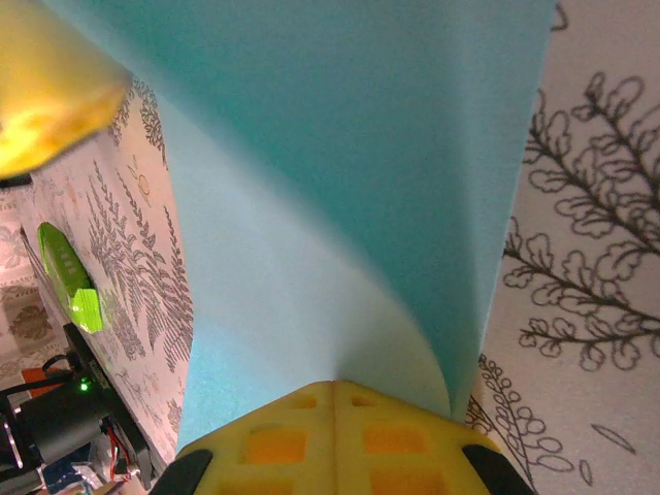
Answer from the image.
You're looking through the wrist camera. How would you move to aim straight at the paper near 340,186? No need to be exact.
Right by 0 cm, up by 5 cm.
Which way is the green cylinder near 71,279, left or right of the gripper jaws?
Left.
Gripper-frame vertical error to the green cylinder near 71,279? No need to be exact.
Down by 7 cm.
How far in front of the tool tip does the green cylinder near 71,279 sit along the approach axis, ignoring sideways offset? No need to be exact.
17 cm.
